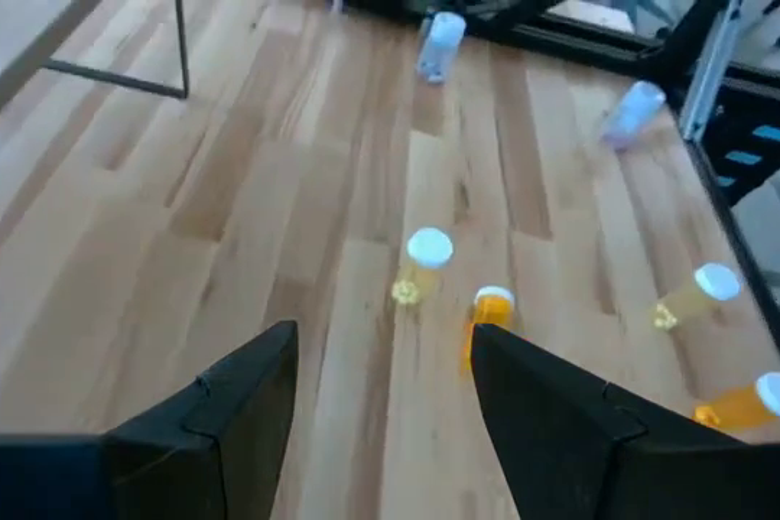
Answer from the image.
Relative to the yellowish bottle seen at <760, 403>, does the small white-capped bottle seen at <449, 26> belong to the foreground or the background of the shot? the background
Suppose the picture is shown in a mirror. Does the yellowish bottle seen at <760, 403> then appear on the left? yes
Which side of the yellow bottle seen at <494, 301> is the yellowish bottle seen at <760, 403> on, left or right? right
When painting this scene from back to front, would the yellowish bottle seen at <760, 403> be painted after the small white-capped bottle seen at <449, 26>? yes
